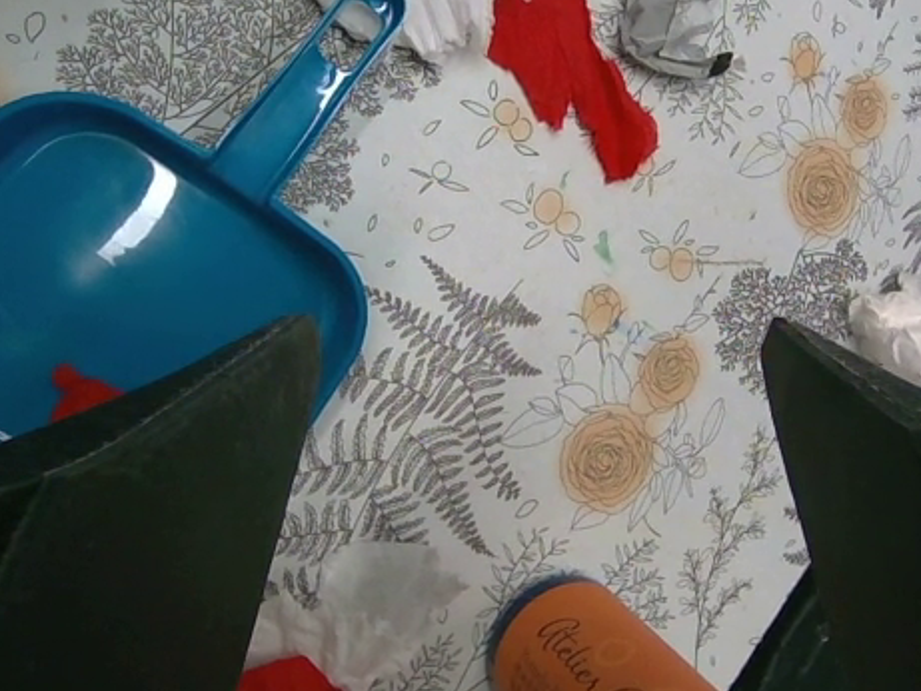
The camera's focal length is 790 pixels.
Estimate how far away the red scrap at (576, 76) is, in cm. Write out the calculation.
Real size ≈ 3.5 cm
Endpoints: (529, 103), (610, 58)
Apparent size = √((610 − 529)² + (103 − 58)²) = 93 px
Distance from the camera = focal length × real size ÷ apparent size = 790 × 3.5 ÷ 93 = 29.7 cm
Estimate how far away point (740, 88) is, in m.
0.316
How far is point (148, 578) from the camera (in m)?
0.088
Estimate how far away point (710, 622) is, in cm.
31.9
